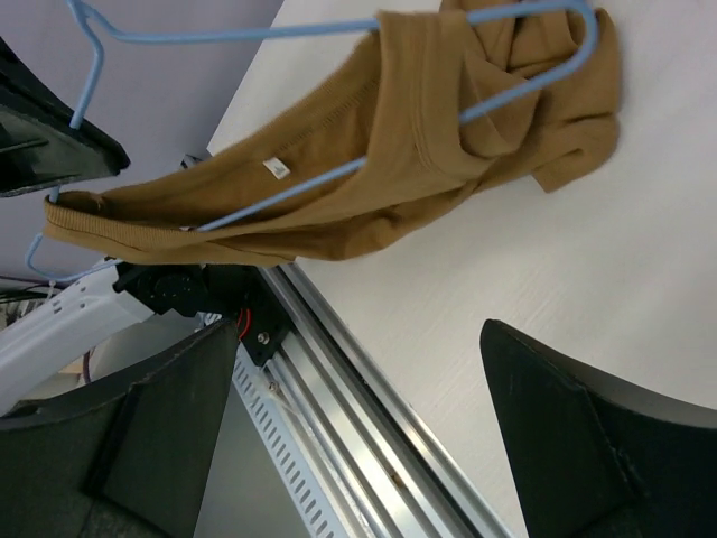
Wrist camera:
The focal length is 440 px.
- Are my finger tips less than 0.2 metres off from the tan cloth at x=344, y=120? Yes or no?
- Yes.
